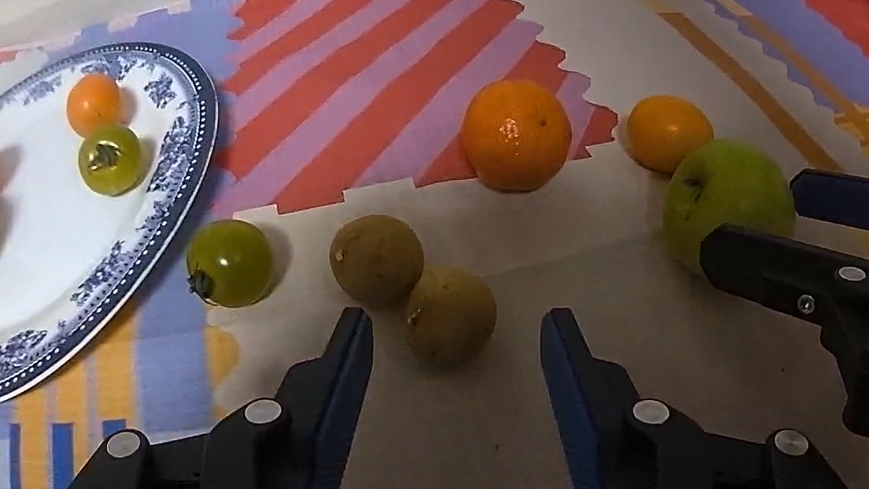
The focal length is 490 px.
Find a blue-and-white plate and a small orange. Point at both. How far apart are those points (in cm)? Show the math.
Blue-and-white plate: pixel (66, 253), depth ~ 14.9 cm
Small orange: pixel (516, 132), depth ~ 16.6 cm
Gap across the image ~ 18.3 cm
Depth gap = 16.6 - 14.9 = 1.7 cm
Straight-line distance = sqrt(gap across the image**2 + depth gap**2) = sqrt(18.3**2 + 1.7**2) = 18.4 cm
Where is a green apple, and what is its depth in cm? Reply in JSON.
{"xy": [728, 182], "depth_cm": 13.7}
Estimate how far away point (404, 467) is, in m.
0.12
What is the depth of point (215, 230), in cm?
13.9
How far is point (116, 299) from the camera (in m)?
0.13
